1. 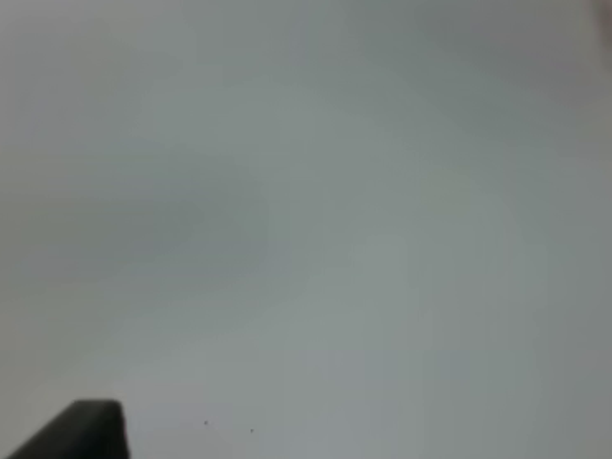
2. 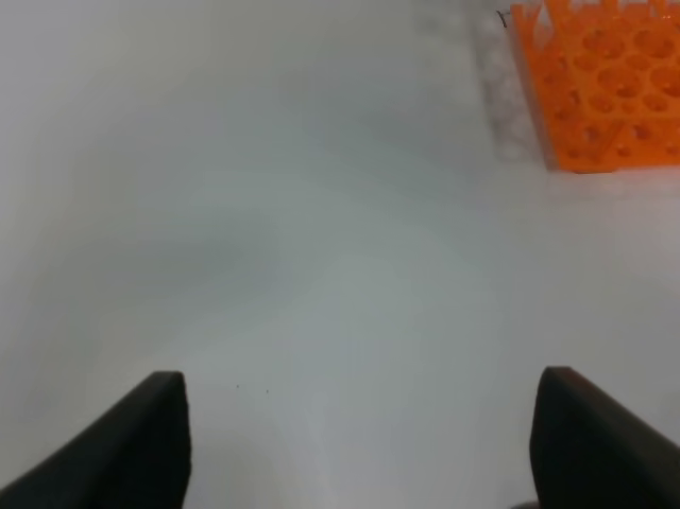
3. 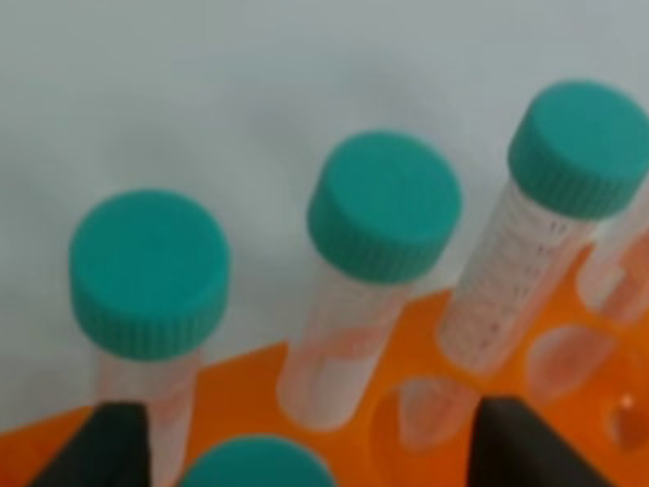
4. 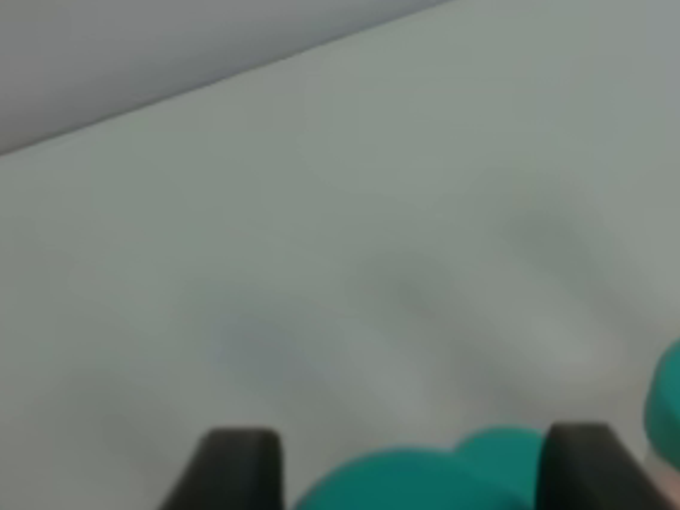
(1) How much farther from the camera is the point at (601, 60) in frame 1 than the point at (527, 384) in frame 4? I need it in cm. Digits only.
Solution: 9.4
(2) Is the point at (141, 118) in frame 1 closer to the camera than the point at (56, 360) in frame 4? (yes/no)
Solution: no
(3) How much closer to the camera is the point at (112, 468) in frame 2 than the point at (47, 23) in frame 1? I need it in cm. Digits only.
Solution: 35.2
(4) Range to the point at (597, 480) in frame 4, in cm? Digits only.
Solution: 10.8
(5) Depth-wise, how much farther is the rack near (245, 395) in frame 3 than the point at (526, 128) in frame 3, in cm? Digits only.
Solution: 3.0
